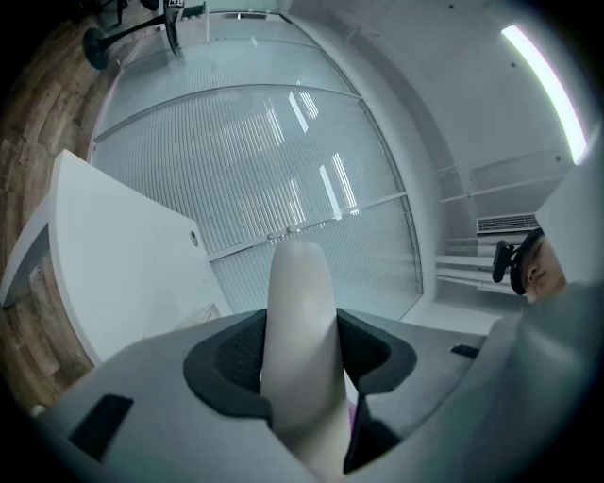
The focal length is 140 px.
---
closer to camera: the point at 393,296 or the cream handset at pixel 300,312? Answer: That's the cream handset at pixel 300,312.
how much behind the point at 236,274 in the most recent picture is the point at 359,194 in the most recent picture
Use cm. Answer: 27.8 centimeters.
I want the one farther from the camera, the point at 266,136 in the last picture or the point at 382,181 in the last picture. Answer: The point at 382,181 in the last picture, it's more distant.
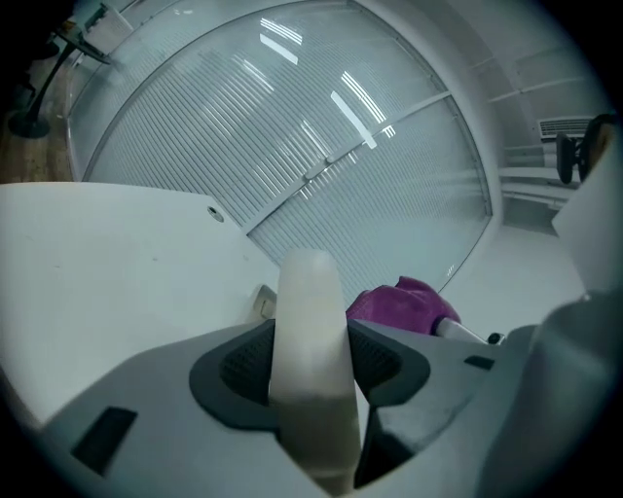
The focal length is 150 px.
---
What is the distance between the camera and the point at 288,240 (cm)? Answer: Looks like 60.4 centimeters.
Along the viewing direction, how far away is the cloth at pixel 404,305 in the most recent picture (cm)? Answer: 14.0 centimeters from the camera.
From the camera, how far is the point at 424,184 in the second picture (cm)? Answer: Its depth is about 63.7 centimeters.
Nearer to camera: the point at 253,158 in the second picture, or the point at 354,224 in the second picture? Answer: The point at 253,158 in the second picture, I think.
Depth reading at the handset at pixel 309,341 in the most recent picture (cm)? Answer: Roughly 8.1 centimeters.
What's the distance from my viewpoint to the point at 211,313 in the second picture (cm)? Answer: Approximately 17.6 centimeters.
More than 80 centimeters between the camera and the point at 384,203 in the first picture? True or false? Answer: true
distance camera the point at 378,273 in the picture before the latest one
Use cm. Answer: About 98.4 centimeters from the camera.
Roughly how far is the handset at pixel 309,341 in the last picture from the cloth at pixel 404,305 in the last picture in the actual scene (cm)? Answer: About 11.8 centimeters, straight-line.
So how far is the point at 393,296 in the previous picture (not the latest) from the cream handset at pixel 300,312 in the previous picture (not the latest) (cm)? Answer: Somewhere around 129.7 centimeters.
